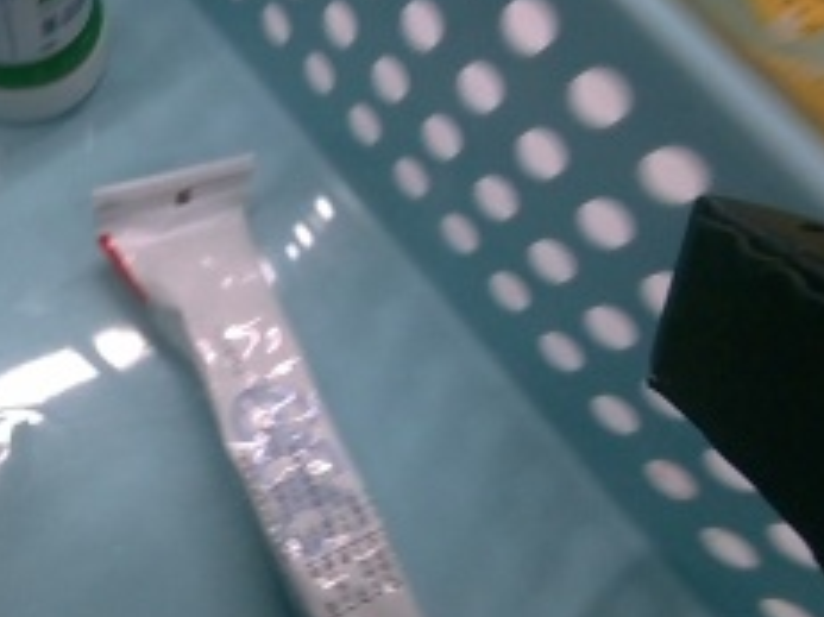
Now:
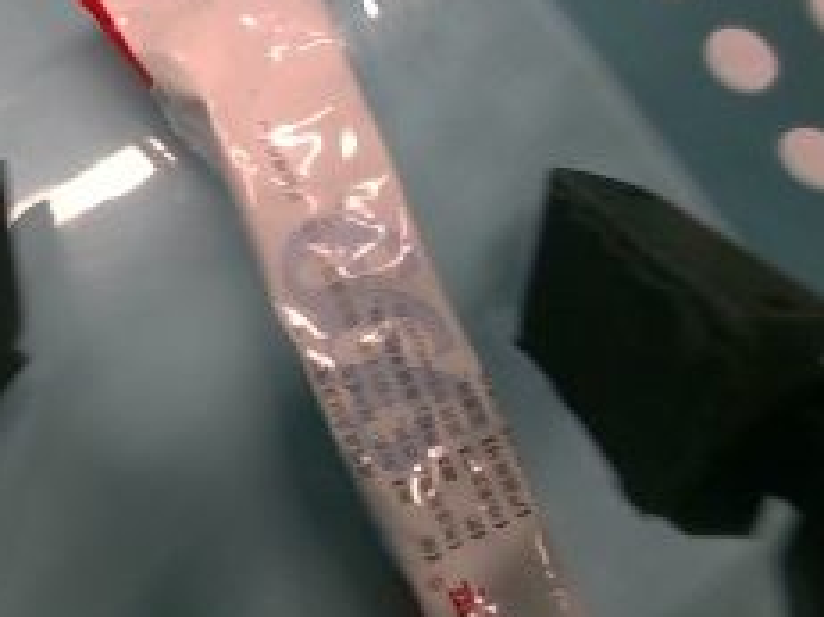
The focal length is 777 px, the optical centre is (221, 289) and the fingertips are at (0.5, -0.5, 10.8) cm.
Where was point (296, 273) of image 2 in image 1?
[239, 421]
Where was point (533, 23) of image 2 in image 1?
[394, 266]
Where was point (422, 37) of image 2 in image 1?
[322, 273]
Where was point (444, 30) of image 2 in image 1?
[336, 269]
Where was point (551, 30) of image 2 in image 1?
[405, 271]
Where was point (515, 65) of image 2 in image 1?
[383, 293]
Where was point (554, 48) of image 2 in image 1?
[408, 282]
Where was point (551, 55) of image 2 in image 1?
[406, 286]
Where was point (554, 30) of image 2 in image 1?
[407, 271]
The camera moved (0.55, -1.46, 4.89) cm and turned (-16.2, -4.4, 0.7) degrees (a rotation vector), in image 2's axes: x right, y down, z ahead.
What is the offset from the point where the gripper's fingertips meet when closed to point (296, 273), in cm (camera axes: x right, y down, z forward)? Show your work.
In image 1: (239, 421)
Lens distortion: small
Without the rotation = (239, 421) rotated by (16.2, 4.4, -0.7) degrees = (299, 199)
Parallax in y = 199 - 273 = -74 px
Pixels from centre = 199 - 289 = -90 px
Depth = (focal length * move down - pixels from centre * move ahead) / parallax = (777 * (-1.46) - (-90) * 4.89) / (-74) = (-1134.42 - (-440.1)) / (-74) = -694.32 / (-74) = 9.4 cm
Right of the camera = (x - centre x) * depth / focal length = (296 - 221) * 9.4 / 777 = 0.9 cm
Down from the camera = (y - centre y) * depth / focal length = (273 - 289) * 9.4 / 777 = -0.2 cm
Offset = (right, down, depth) - fingertips = (0.9, -0.2, 9.4) - (0.5, -0.5, 10.8) = (0.4, 0.3, -1.4) cm
Between the fingers? yes
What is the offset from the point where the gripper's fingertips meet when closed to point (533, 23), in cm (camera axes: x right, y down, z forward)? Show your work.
In image 1: (394, 266)
Lens distortion: small
Without the rotation = (394, 266) rotated by (16.2, 4.4, -0.7) degrees = (467, 32)
Parallax in x = 467 - 533 = -66 px
Pixels from centre = 467 - 221 = 246 px
Depth = (focal length * move right - pixels from centre * move ahead) / parallax = (777 * 0.55 - 246 * 4.89) / (-66) = (427.35 - 1202.94) / (-66) = -775.59 / (-66) = 11.8 cm
Right of the camera = (x - centre x) * depth / focal length = (533 - 221) * 11.8 / 777 = 4.7 cm
Down from the camera = (y - centre y) * depth / focal length = (23 - 289) * 11.8 / 777 = -4.0 cm
Offset = (right, down, depth) - fingertips = (4.7, -4.0, 11.8) - (0.5, -0.5, 10.8) = (4.2, -3.5, 1.0) cm
Between the fingers? no
